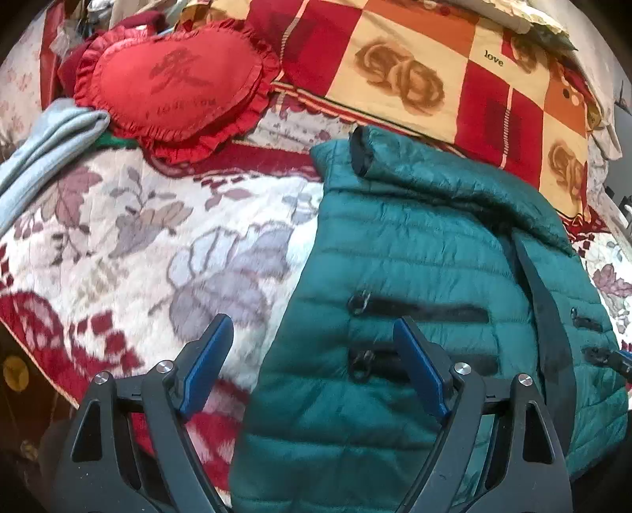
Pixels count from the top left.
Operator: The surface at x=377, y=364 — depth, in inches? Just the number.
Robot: 5.2
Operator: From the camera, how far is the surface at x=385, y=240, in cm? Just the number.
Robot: 20.2
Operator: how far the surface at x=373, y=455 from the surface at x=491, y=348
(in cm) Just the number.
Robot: 10.8
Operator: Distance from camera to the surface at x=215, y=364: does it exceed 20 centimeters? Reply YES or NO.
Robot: NO
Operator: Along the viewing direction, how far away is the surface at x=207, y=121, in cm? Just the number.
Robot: 36.9
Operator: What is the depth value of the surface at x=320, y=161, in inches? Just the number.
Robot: 13.4
